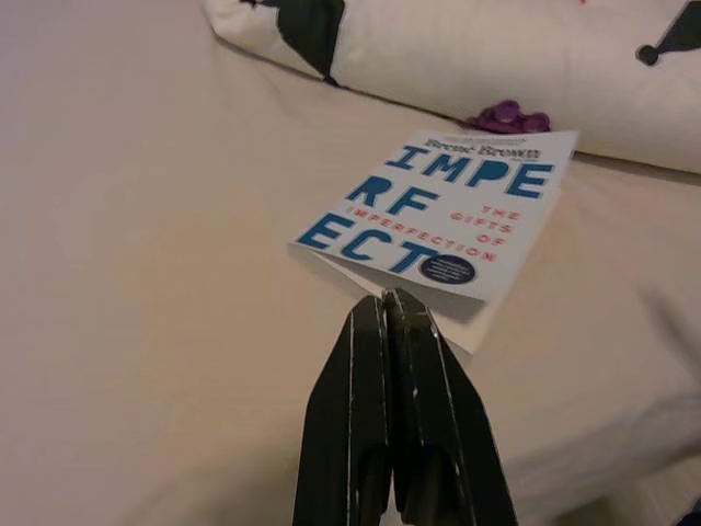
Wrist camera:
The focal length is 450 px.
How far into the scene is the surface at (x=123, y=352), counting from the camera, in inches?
10.1
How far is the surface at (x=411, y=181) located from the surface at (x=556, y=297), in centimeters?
13.6
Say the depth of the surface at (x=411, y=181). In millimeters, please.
352
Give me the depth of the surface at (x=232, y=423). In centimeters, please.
23.7
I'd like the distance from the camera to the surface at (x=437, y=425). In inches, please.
2.6
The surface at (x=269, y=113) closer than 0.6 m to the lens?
Yes
